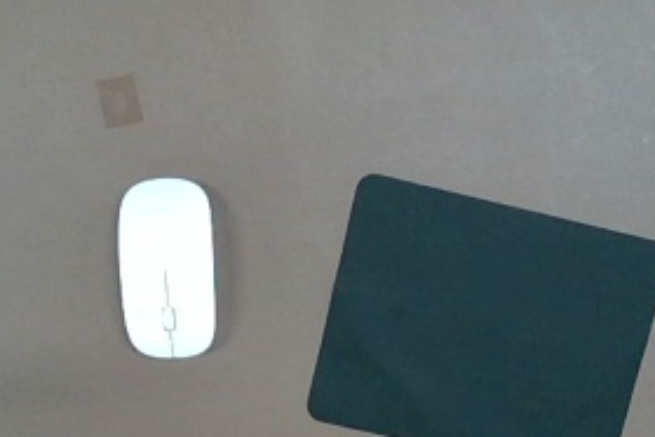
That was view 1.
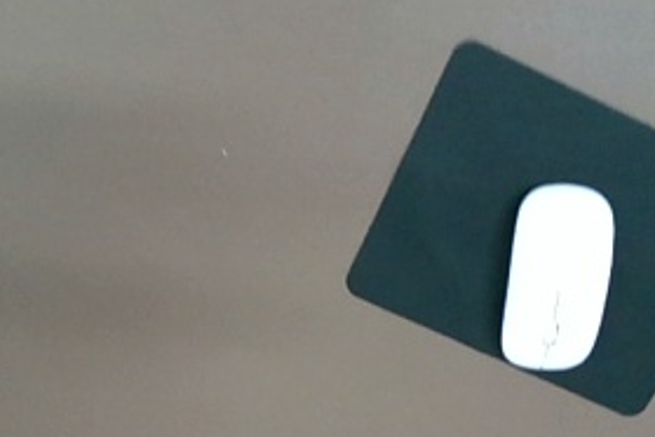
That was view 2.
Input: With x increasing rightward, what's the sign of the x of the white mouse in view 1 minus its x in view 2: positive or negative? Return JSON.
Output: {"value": "negative"}
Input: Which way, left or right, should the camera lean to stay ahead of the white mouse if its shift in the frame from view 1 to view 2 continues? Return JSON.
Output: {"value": "right"}
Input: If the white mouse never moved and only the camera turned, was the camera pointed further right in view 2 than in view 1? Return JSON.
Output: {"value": "no"}
